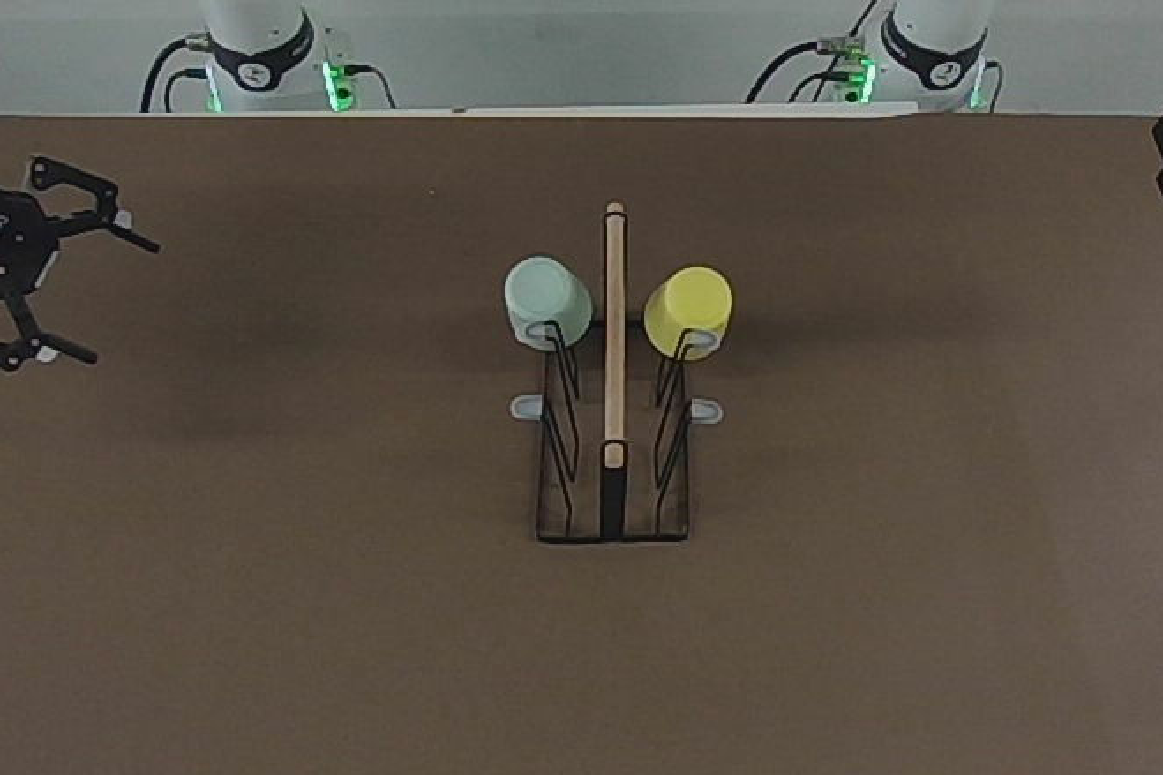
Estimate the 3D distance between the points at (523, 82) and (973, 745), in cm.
147.8
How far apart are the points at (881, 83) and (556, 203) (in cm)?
47.2
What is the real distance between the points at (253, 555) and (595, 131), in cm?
59.6
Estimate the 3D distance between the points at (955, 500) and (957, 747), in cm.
21.7
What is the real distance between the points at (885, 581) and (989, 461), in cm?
16.2
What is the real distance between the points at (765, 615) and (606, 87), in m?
1.33
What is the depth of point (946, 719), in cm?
86.1
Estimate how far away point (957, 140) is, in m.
1.23
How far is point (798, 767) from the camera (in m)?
0.84
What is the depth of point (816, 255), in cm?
113.6
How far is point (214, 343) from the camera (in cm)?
105.4
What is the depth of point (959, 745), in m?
0.85
